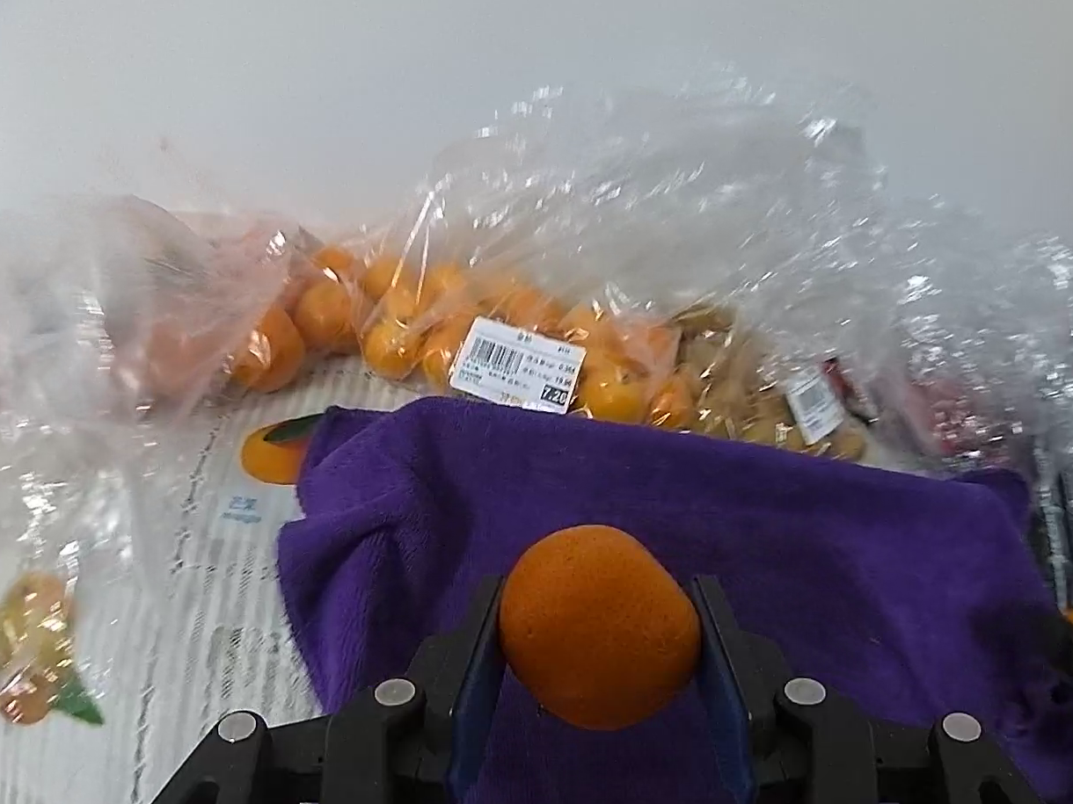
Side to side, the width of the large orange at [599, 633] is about 4 centimetres.
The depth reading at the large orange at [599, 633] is 9 centimetres.
